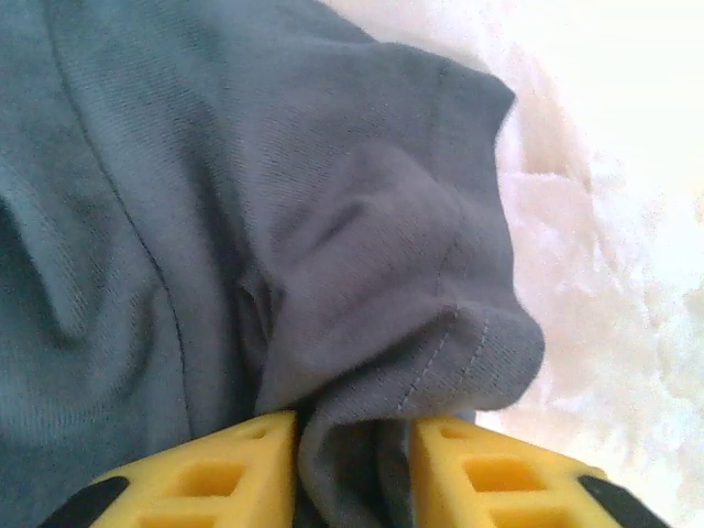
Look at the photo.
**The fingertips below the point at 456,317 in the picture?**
Yes.

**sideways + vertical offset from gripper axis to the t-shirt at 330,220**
You'd move 0.005 m to the left and 0.043 m up.

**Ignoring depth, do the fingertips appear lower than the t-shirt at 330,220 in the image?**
Yes.

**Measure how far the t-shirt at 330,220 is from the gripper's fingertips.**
It measures 0.046 m.

